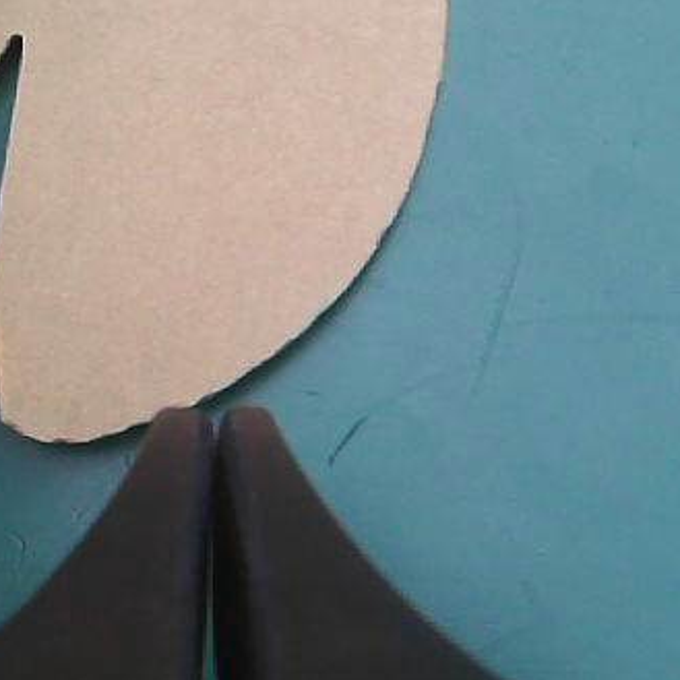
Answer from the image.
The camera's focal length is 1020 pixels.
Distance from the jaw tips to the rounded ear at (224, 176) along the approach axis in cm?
10.7 centimetres
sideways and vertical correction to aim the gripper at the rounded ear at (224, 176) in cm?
0.3 centimetres right, then 0.2 centimetres up
